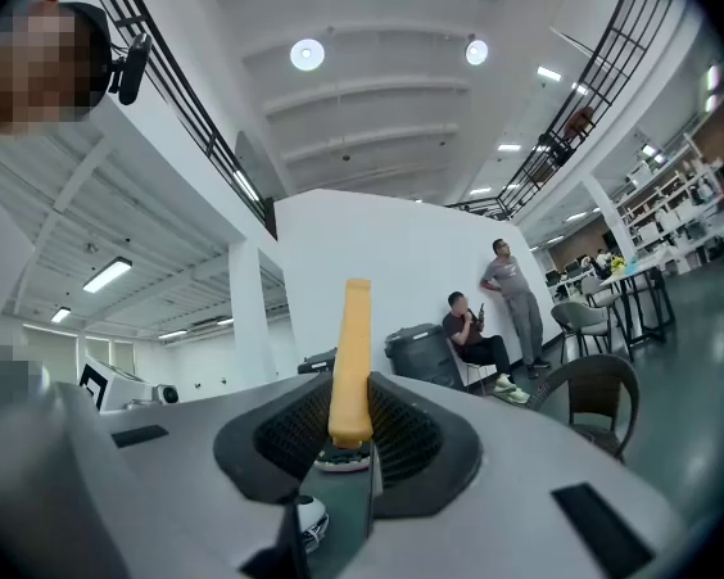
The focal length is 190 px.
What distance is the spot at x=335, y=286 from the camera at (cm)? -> The spot at x=335, y=286 appears at a camera distance of 254.1 cm.
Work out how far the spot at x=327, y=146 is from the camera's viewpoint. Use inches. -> The spot at x=327, y=146 is at a depth of 175.3 in.
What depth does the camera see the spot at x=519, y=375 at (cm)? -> Along the camera's viewing axis, the spot at x=519, y=375 is 201.7 cm out.
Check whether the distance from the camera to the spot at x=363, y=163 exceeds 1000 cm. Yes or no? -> No
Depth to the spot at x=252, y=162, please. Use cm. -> The spot at x=252, y=162 sits 354.4 cm from the camera.
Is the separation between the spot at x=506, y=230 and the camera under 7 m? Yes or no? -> Yes
